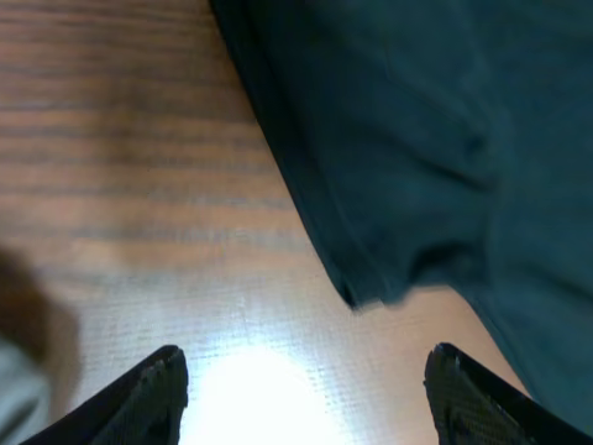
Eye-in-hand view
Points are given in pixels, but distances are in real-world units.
### How far from pixel (457, 249) is pixel (454, 356)? Answer in a sentence.
The distance is about 0.118 m.

### Next: pixel (402, 417) or pixel (454, 356), which is closer to the camera? Answer in a sentence.
Pixel (454, 356) sits closer.

### I'm wondering how far pixel (412, 108) is from pixel (481, 127). Answer in a sentence.
That's roughly 0.037 m.

### How far back from the lens is pixel (22, 308)? Tell me briefly.
About 0.149 m.

### I want to know how far pixel (412, 108) is from the camera. Tell me briefly.
Somewhere near 0.176 m.

### Give me the range from the camera to pixel (481, 127). Tell me briefly.
Estimated at 0.186 m.

### Less than 0.1 m from the camera: is that where pixel (457, 249) is?
No

